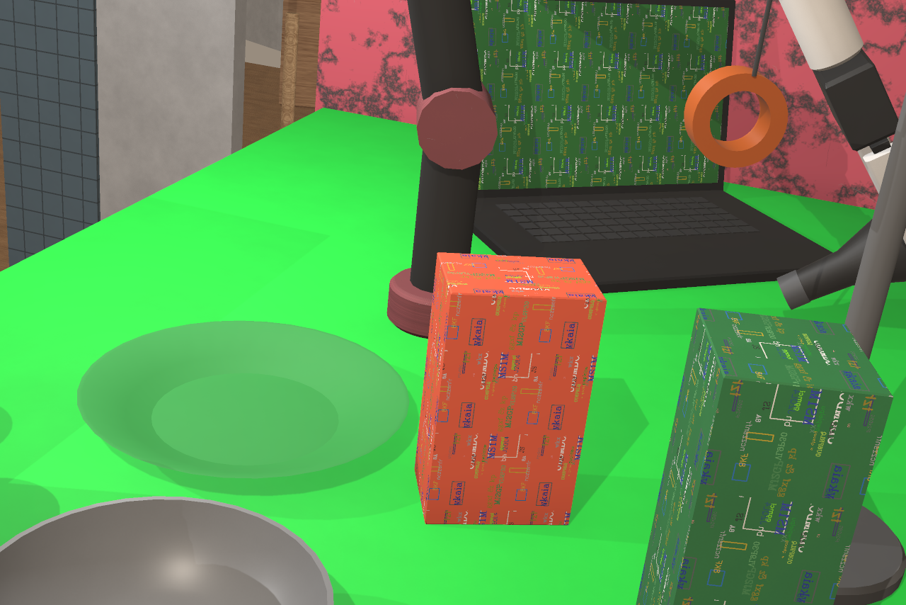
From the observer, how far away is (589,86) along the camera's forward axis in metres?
1.265

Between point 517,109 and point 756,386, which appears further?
point 517,109

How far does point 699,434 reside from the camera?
20.68 inches

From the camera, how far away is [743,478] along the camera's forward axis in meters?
0.512

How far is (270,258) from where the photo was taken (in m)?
1.053

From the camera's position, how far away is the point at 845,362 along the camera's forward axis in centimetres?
51.9

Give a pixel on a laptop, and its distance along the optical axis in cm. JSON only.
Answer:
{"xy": [616, 146], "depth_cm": 129.3}

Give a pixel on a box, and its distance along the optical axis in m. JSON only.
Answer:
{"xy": [506, 388], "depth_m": 0.661}

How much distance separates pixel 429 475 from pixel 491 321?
10.7 centimetres

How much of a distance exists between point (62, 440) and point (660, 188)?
79.8 centimetres

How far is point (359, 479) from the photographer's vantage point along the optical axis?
730 mm

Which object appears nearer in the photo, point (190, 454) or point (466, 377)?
point (466, 377)

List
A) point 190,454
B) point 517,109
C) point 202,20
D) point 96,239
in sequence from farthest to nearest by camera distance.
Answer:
point 202,20 → point 517,109 → point 96,239 → point 190,454

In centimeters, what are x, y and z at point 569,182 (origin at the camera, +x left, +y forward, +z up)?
(-12.9, 127.8, 13.3)

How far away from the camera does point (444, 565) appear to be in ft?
2.158

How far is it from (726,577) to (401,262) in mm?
595

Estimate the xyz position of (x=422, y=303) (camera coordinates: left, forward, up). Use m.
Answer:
(0.025, 0.916, -0.001)

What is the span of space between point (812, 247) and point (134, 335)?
0.704 meters

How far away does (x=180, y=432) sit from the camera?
0.752 m
